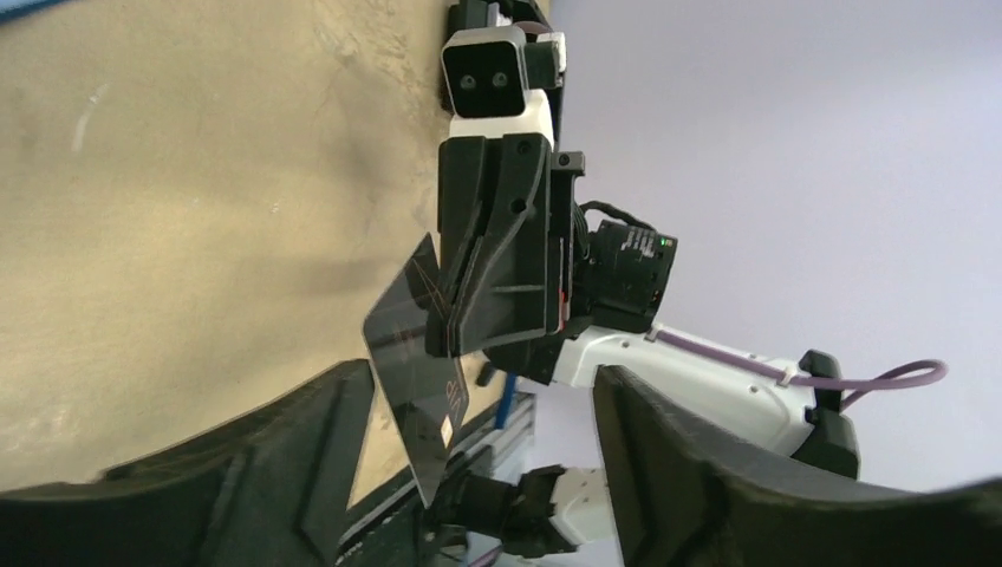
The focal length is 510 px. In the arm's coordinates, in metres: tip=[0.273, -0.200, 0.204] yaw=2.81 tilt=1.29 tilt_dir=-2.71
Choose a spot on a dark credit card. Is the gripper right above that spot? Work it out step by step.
Dark credit card: at (422, 380)
Spot straight below the gripper: (74, 321)
Gap right in the picture ~ 0.024 m
Gap up in the picture ~ -0.013 m
Picture right, in the arm's axes = (cos(yaw), sin(yaw)) = (cos(2.81), sin(2.81)) = (-0.946, 0.326)
Picture up, in the arm's axes = (-sin(yaw), cos(yaw)) = (-0.326, -0.946)
Move = gap right * picture right + gap up * picture up = 0.024 * (-0.946, 0.326) + (-0.013) * (-0.326, -0.946) = (-0.018, 0.020) m
Target = tip + move = (0.273, -0.200) + (-0.018, 0.020) = (0.255, -0.180) m
Length of the move = sqrt((-0.018)**2 + 0.020**2) = 0.027 m
Lined up (within 0.02 m)? 0.027 >= 0.02, so no
